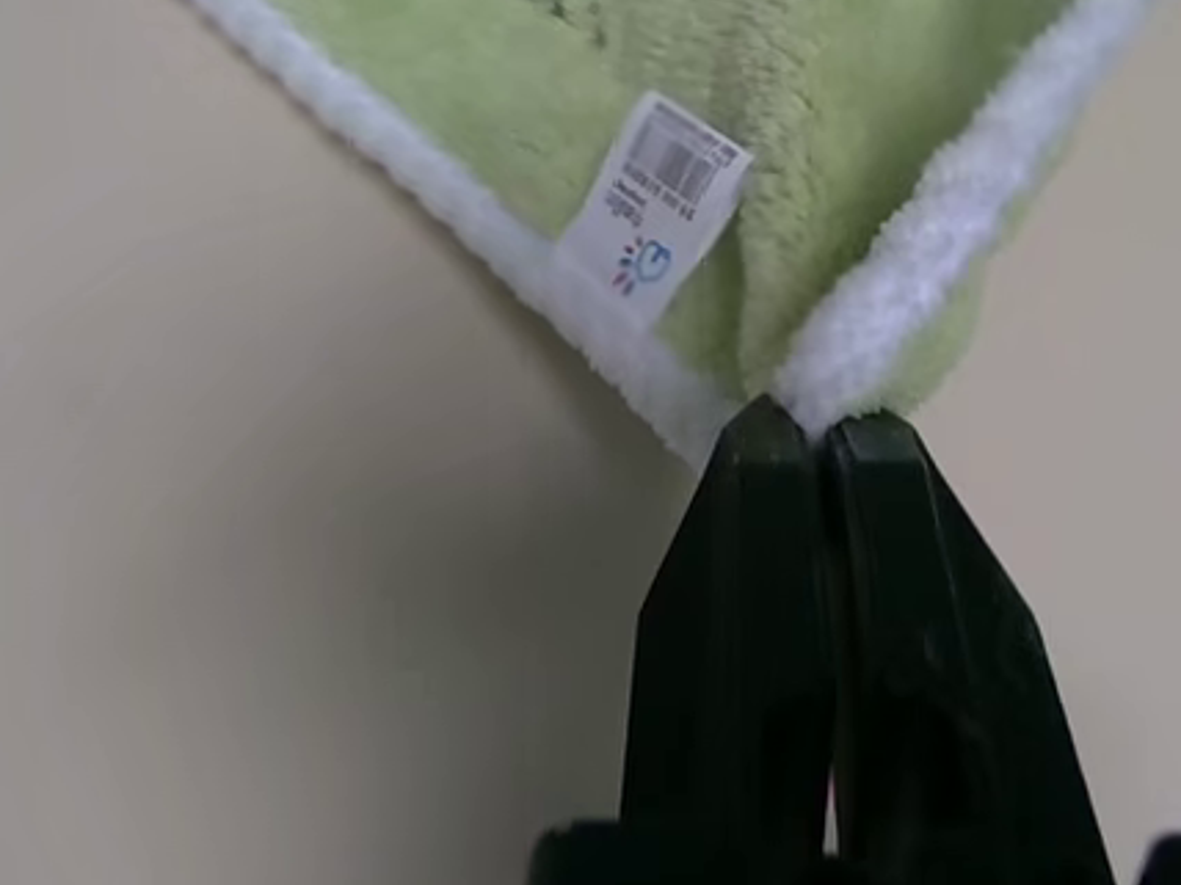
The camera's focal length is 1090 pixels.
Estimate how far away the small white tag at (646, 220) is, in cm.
16.3
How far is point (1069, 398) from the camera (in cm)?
19.9
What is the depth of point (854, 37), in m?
0.165
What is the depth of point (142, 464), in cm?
19.4
